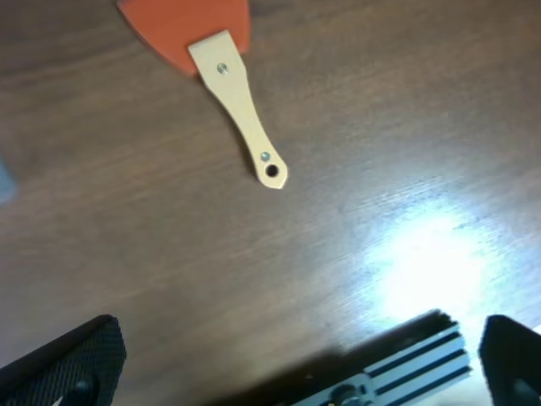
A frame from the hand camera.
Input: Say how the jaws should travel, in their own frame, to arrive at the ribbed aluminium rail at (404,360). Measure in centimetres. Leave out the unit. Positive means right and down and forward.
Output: [+9.9, +21.2, +18.2]
